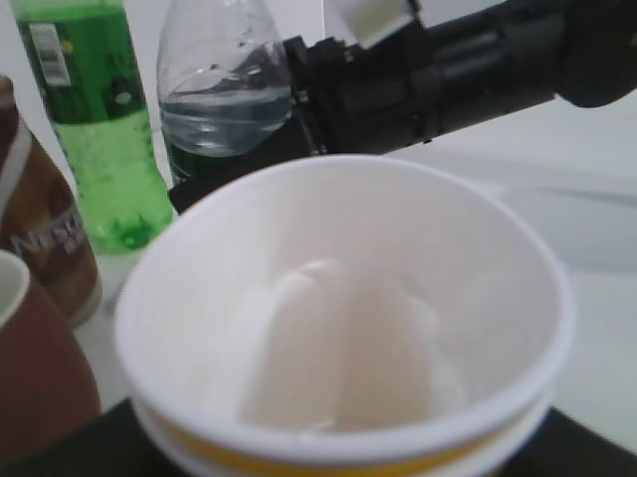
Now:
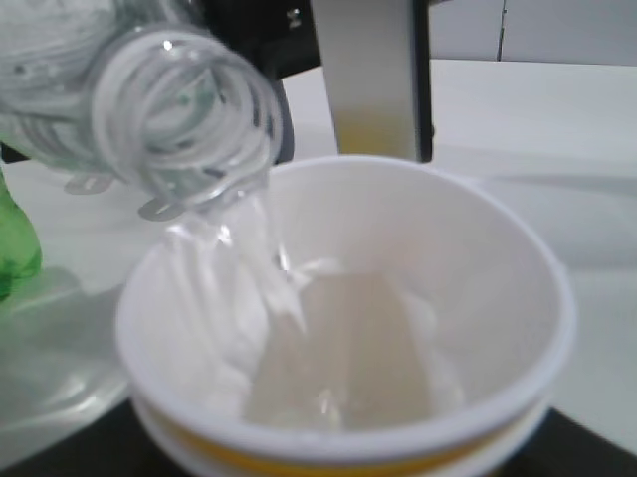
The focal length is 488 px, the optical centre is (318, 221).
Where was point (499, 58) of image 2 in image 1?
hidden
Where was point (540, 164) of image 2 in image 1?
[612, 181]
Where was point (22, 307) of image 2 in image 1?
hidden
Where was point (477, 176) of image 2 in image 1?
[548, 187]
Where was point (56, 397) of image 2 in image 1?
hidden
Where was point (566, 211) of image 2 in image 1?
[630, 224]
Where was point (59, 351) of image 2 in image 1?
hidden
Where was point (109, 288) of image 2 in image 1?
hidden
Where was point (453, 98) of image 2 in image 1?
[533, 117]
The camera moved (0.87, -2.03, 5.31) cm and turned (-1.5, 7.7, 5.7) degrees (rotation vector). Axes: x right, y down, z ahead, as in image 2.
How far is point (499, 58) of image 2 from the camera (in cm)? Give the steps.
In image 1: hidden, so can't triangulate
Depth ≈ 65.5 cm
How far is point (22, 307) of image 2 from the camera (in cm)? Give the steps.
In image 1: hidden, so can't triangulate
Depth ≈ 26.9 cm
